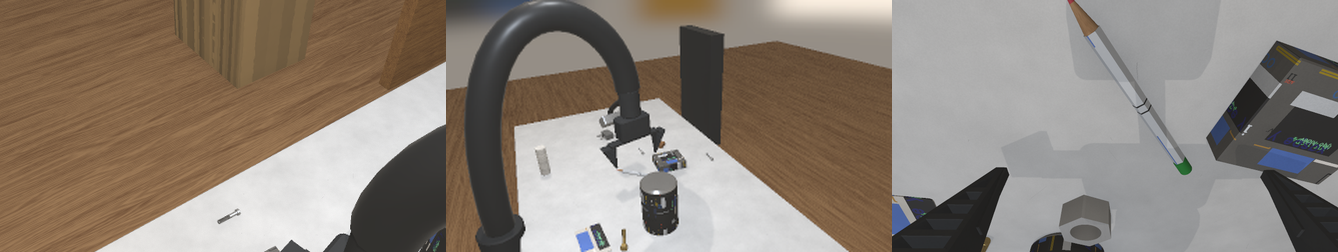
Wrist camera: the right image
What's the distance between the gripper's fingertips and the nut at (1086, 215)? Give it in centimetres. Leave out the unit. 9.9
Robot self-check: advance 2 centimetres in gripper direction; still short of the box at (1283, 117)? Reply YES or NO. YES.
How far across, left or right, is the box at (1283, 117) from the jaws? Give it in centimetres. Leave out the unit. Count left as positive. -7.7
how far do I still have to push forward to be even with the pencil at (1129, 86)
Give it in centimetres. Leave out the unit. 4.2
